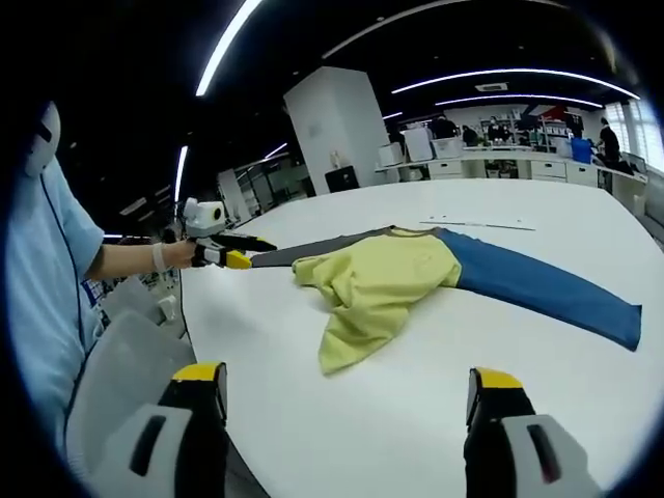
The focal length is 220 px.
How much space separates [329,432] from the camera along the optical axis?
0.150 m

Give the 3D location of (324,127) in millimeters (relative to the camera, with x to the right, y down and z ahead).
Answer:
(-267, -1923, 2588)

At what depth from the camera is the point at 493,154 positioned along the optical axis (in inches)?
73.58

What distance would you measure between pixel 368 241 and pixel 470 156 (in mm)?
2213

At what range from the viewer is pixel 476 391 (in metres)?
0.071

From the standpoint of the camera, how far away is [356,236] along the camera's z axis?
558mm

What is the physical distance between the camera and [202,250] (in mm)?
328

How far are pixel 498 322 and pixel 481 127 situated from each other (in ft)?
21.765

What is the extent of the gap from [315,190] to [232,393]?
3339mm

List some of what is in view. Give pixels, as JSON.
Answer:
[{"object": "crumpled garment", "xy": [380, 279]}]

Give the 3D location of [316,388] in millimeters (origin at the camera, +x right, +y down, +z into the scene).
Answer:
(-27, 126, 198)

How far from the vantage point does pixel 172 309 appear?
1.255 m

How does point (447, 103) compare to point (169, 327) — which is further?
point (447, 103)

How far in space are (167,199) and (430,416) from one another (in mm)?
5939

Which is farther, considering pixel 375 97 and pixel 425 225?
pixel 375 97

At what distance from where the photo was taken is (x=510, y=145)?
3358mm

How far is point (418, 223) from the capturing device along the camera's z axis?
0.514 m

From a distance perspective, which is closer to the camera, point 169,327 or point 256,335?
point 256,335
